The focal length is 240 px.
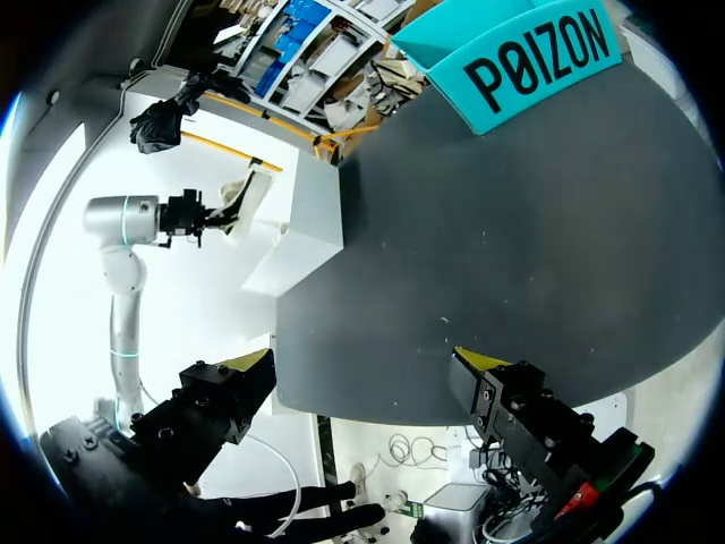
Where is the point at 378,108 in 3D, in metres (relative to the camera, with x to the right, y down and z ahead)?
(0.116, -1.292, 1.607)

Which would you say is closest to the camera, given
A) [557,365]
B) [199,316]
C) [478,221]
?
[557,365]

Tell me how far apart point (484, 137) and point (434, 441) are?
4.192 ft

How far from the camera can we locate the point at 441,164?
0.39 m

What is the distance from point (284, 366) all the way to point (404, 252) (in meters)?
0.52

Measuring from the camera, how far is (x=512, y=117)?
27.8 centimetres

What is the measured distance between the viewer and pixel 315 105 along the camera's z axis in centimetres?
227.8

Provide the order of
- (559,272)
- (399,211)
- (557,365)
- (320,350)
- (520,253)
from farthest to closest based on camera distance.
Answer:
(320,350) > (399,211) > (520,253) > (559,272) > (557,365)

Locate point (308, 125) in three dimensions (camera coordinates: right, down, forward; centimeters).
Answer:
(-57.9, -149.7, 211.9)

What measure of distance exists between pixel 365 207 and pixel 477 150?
278 millimetres

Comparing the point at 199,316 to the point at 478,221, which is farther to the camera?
the point at 199,316

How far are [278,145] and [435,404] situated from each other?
2380mm

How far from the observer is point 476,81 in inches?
9.10

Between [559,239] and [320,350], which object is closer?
[559,239]

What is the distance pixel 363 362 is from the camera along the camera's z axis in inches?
16.55

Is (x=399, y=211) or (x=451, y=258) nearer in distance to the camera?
(x=451, y=258)

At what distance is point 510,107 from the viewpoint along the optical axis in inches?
10.30

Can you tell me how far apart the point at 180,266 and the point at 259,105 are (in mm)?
1715

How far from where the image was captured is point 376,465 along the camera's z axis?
116.2 cm

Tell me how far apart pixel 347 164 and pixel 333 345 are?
48.9 centimetres

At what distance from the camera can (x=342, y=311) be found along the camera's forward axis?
0.50 metres

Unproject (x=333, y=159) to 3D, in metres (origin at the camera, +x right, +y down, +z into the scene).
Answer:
(-0.314, -1.122, 2.249)

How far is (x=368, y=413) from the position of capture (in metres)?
0.38
